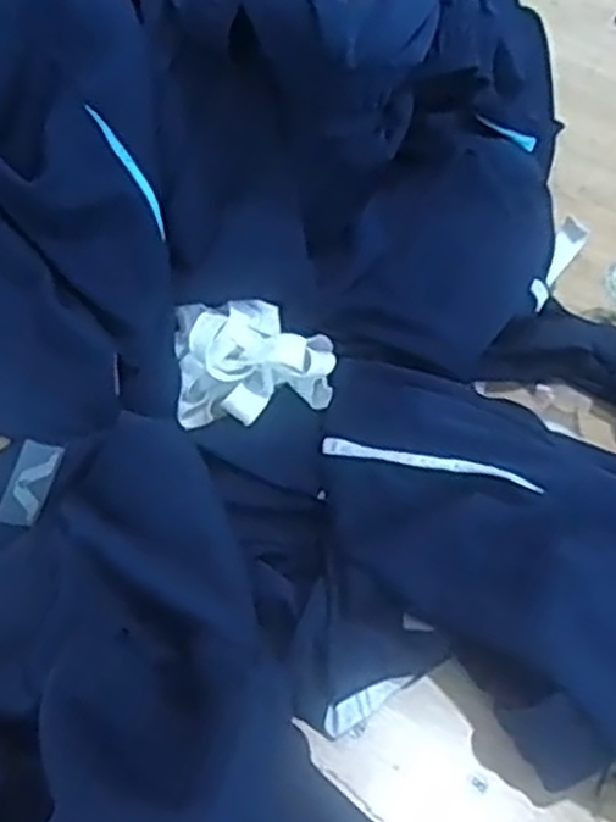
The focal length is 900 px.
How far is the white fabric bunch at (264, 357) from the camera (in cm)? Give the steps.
Opposite edges: (176, 356), (336, 357)
Actual span: about 11.1 cm
Apparent span = sqrt((336 - 176)^2 + (357 - 356)^2) = 160 px
Distance from the camera = focal length * actual span / apparent span = 900 * 11.1 / 160 = 62.4 cm
